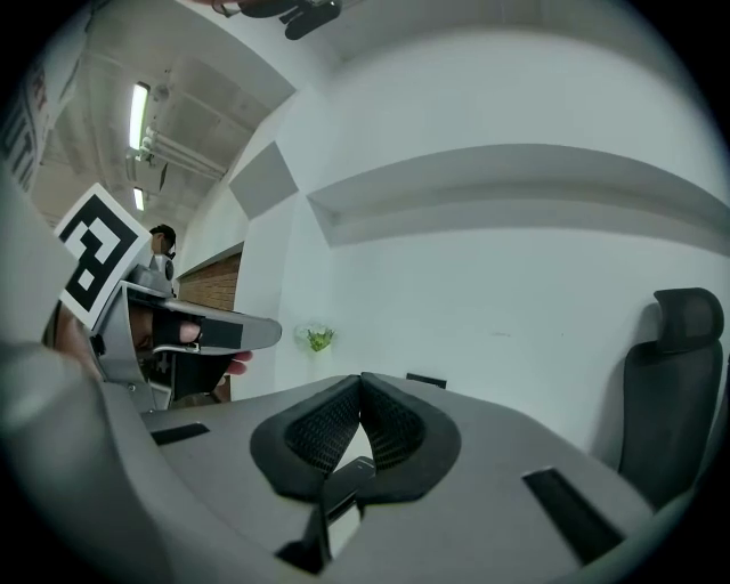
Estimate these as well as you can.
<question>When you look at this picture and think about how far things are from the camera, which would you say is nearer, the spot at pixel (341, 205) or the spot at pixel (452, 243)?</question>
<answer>The spot at pixel (452, 243)</answer>
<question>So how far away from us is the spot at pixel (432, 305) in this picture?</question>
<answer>About 460 millimeters</answer>
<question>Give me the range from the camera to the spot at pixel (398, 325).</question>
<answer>About 496 millimeters</answer>
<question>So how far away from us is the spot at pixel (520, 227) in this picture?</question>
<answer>About 364 millimeters</answer>
